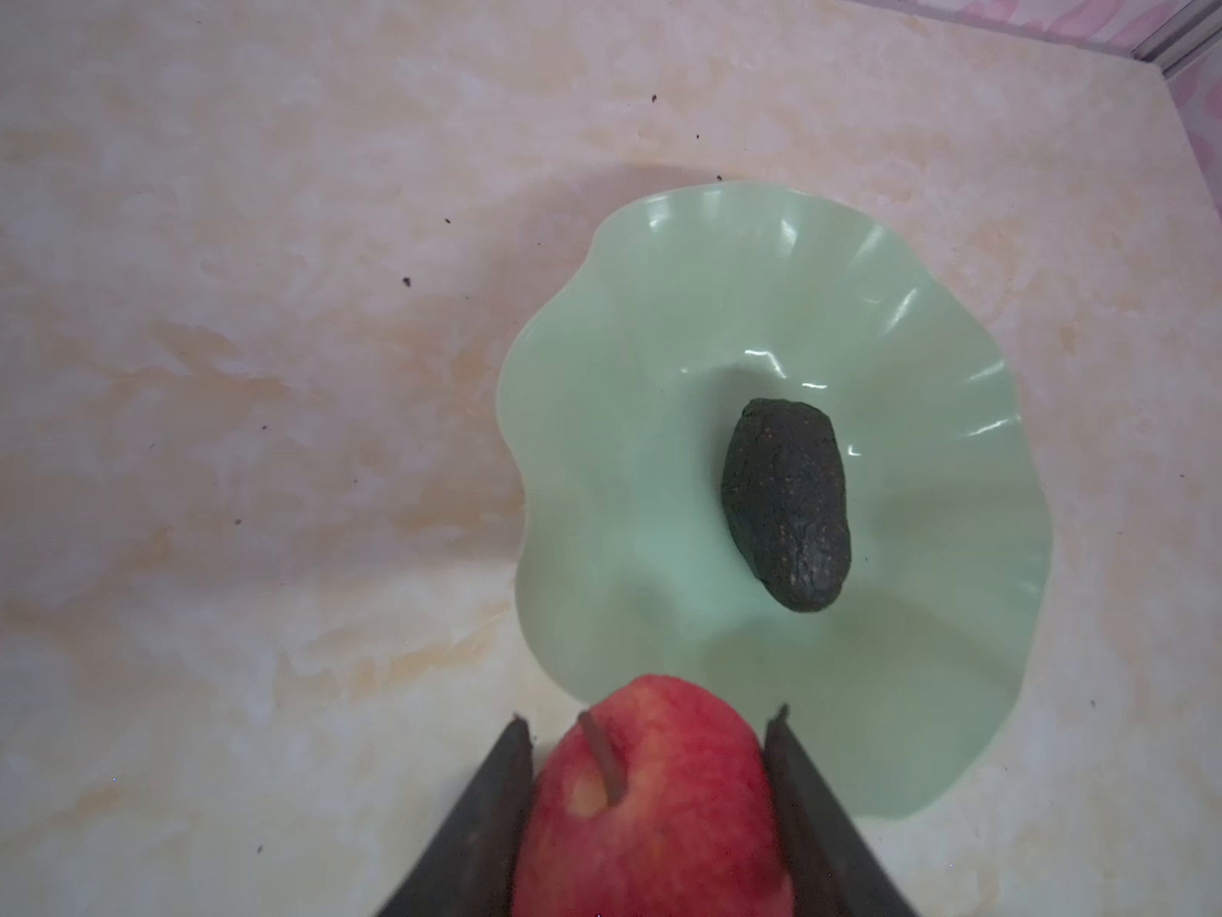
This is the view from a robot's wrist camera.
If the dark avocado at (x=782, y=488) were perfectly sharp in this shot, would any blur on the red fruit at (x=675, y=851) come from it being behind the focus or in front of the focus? in front of the focus
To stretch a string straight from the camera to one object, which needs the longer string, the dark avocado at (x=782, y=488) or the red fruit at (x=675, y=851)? the dark avocado
